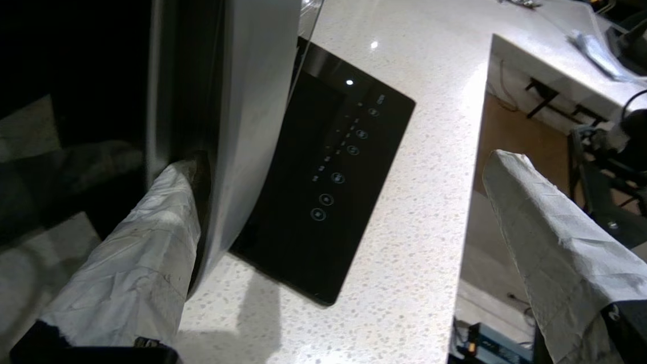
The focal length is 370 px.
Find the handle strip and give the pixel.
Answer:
[252,116]

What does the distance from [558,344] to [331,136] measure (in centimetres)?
31.4

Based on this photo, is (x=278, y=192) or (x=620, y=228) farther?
(x=620, y=228)

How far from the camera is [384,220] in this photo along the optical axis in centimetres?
35.0

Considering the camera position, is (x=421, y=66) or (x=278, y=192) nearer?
(x=278, y=192)

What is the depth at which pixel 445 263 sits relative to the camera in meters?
0.347

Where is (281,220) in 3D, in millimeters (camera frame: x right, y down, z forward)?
(-34, 31, 304)

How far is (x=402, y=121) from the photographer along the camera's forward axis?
1.451 ft

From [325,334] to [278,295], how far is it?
0.043 meters

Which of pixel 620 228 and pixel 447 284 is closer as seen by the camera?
pixel 447 284

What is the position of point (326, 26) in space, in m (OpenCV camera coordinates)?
(0.005, -0.214, 0.512)

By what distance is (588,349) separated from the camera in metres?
0.076

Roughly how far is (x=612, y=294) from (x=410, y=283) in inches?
10.05

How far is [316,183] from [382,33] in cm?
32.8

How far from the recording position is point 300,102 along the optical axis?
39.5cm

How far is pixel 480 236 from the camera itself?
1.579 meters

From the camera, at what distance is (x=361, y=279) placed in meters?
0.305

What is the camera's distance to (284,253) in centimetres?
28.7
